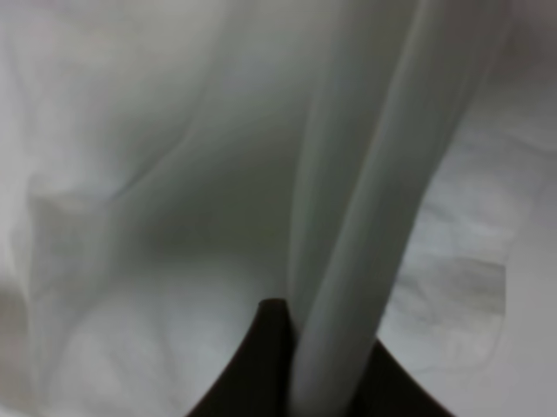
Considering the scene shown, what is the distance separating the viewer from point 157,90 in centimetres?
19.1

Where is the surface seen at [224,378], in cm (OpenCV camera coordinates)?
(-1.0, 2.8, 9.0)

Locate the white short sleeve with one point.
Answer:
[348, 287]

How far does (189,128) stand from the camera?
0.19 metres

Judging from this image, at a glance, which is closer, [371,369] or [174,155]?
[371,369]

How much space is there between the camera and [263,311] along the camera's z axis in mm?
115

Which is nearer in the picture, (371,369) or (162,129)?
(371,369)

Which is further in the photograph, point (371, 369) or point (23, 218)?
point (23, 218)

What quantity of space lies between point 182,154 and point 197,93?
0.02 meters

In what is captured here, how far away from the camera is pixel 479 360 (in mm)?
216

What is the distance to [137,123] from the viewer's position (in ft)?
0.64

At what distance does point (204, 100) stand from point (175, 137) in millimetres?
18

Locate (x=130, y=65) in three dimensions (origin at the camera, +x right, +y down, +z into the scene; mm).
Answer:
(-54, -52, 189)

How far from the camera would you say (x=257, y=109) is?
19.0 cm

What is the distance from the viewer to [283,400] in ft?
0.30

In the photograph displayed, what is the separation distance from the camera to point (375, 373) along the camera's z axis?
3.54 inches

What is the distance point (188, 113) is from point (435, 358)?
0.14 m

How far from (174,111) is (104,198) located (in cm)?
4.3
